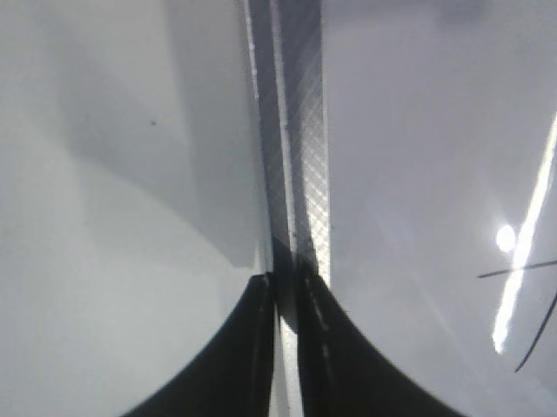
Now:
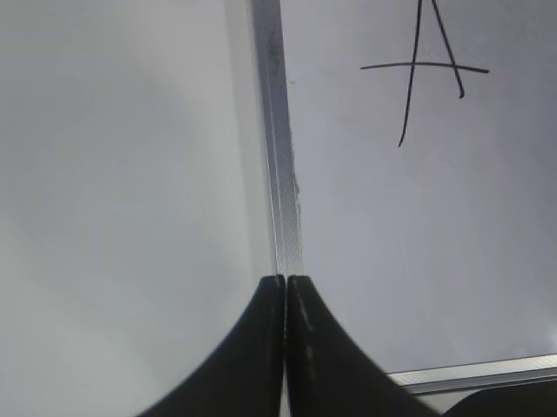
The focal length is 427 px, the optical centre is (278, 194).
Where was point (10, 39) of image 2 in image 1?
out of view
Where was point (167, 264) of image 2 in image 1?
out of view
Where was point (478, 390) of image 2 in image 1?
out of view
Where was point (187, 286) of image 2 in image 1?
out of view
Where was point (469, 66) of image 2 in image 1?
out of view
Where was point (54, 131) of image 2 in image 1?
out of view
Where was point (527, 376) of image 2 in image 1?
out of view
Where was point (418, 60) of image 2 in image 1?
out of view
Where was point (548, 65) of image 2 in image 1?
out of view
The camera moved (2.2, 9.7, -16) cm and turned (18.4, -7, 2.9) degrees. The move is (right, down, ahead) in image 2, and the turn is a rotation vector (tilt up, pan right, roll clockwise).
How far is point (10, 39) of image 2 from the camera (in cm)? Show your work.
Same point in image 1: out of view, so can't triangulate
Depth ≈ 26.6 cm
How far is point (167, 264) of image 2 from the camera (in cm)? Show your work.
Same point in image 1: out of view, so can't triangulate
Depth ≈ 29.7 cm
